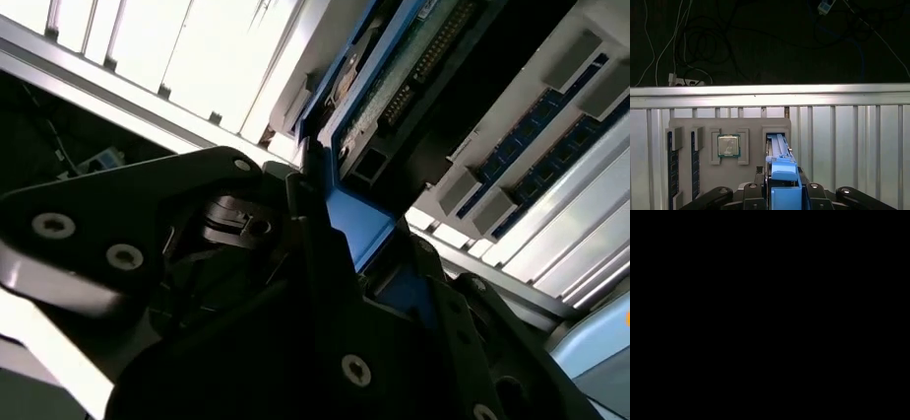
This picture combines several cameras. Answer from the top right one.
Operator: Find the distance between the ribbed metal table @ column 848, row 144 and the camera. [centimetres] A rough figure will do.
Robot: Close to 30 centimetres.
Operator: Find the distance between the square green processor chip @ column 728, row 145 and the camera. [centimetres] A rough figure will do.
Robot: Close to 28 centimetres.
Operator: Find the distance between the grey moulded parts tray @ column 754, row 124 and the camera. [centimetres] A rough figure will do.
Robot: Close to 29 centimetres.
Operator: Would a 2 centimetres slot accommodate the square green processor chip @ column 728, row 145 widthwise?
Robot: No
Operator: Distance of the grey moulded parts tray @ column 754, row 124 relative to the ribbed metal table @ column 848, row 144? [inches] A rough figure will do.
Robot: I get 7 inches.
